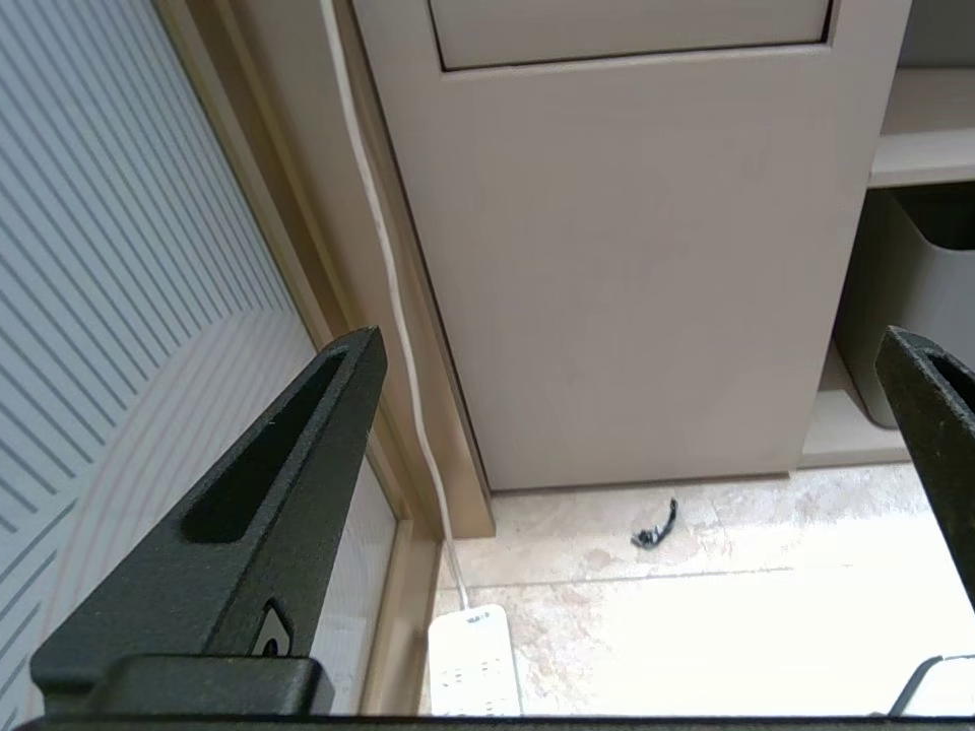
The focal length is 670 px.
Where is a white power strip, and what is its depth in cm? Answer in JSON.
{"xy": [470, 648], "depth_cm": 68.5}
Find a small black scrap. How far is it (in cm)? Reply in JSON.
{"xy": [646, 539], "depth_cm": 79.7}
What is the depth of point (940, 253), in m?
0.639
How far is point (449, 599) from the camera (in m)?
0.758
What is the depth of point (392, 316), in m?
0.569
